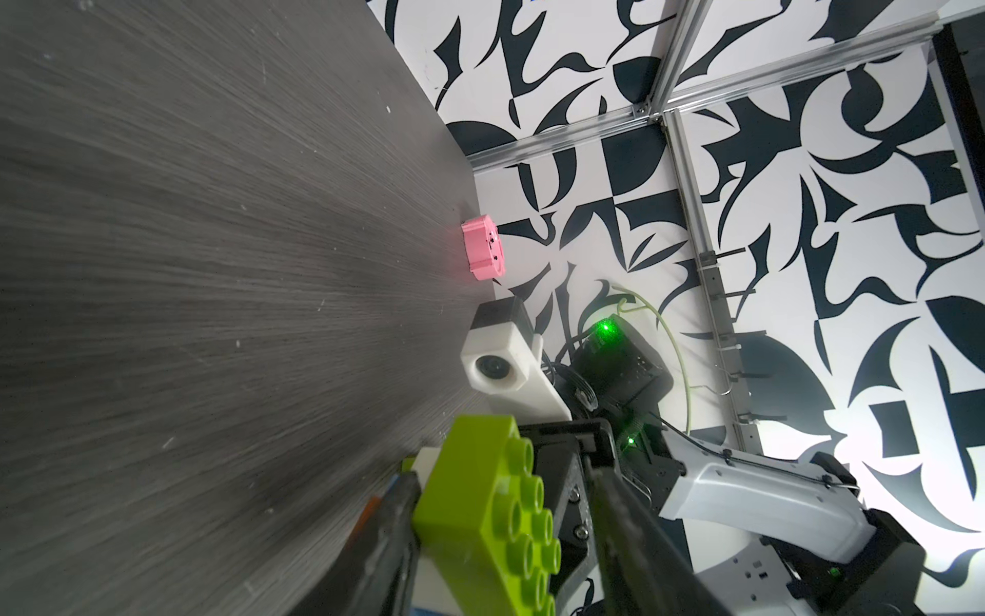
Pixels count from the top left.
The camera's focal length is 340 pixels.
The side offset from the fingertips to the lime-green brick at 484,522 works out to 0.004 m to the left.
